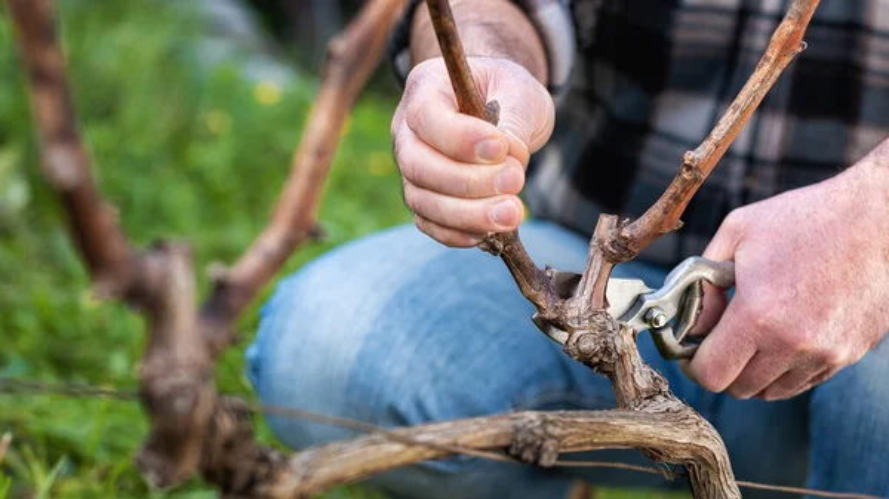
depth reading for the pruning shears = 78.8cm.
